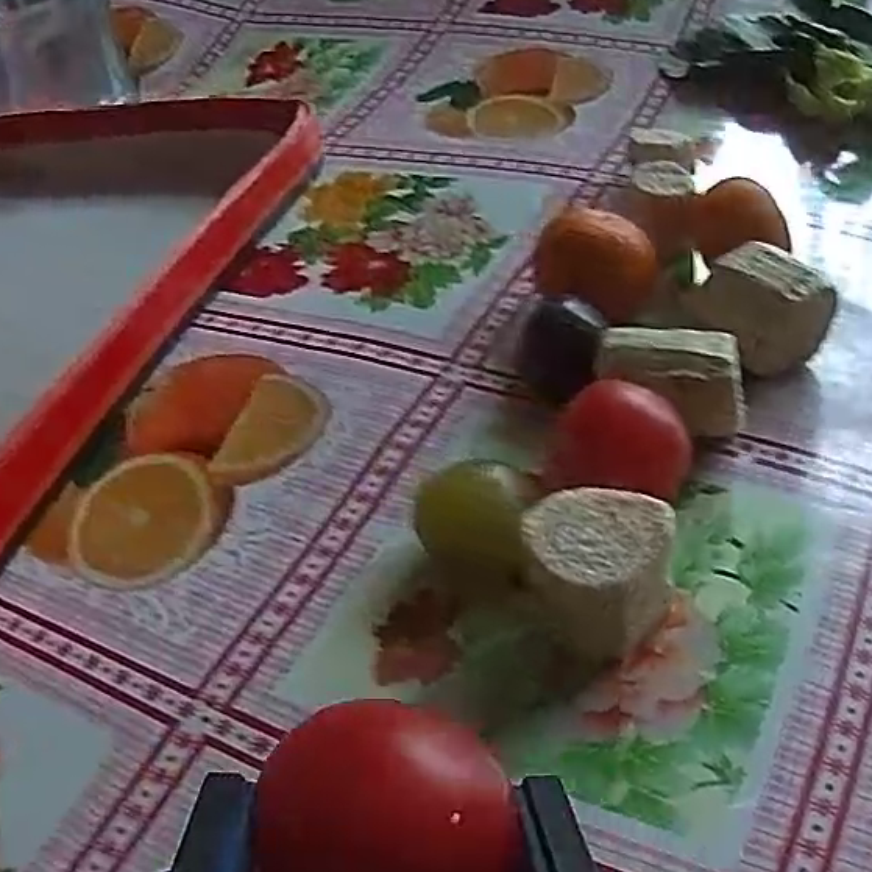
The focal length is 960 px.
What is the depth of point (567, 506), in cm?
18.5
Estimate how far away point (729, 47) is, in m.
0.365
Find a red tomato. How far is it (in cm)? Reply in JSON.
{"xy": [390, 835], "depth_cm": 10.5}
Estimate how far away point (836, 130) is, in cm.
33.1
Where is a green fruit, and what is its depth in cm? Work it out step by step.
Location: (468, 512)
Opposite edges: (466, 576), (475, 461)
Apparent span = sqrt((475 - 466)**2 + (576 - 461)**2) = 115 px
True span ~ 2.5 cm
Depth = focal length * true span / apparent span = 960 * 2.5 / 115 = 20.9 cm
